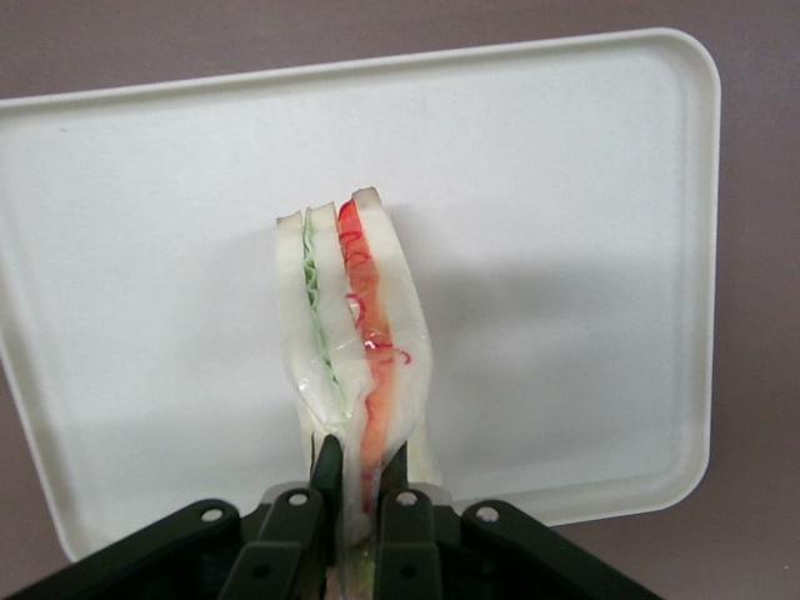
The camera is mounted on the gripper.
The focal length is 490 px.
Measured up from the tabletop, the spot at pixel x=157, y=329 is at 0 mm.
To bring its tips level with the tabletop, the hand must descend 112 mm.
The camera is 261 mm above the tabletop.
